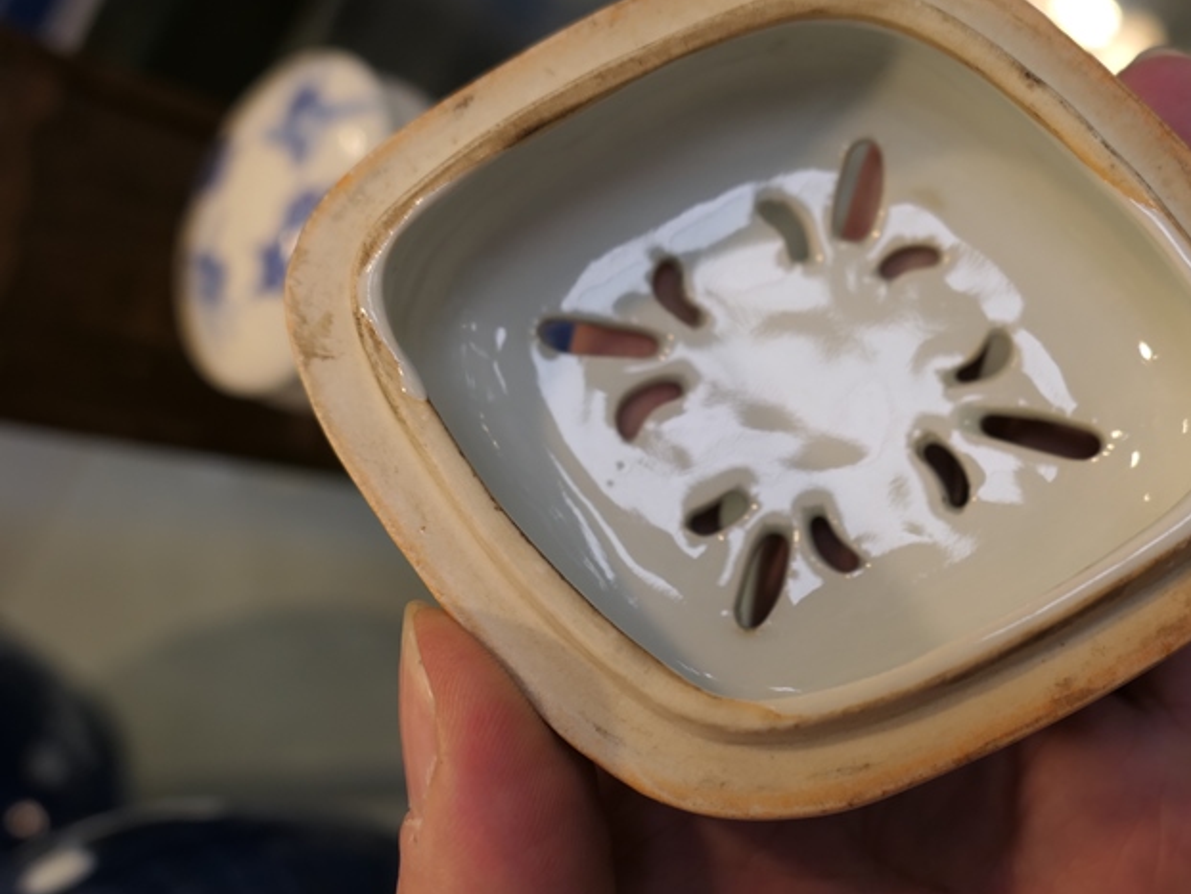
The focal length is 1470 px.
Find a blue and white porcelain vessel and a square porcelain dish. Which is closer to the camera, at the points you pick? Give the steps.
Blue and white porcelain vessel: at (272, 211), depth ≈ 26.5 cm
Square porcelain dish: at (816, 376), depth ≈ 17.2 cm
Compare the depths: 17.2 < 26.5
Answer: square porcelain dish
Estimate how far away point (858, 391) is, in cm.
17.2
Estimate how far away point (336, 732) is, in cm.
36.0
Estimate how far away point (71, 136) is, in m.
0.286
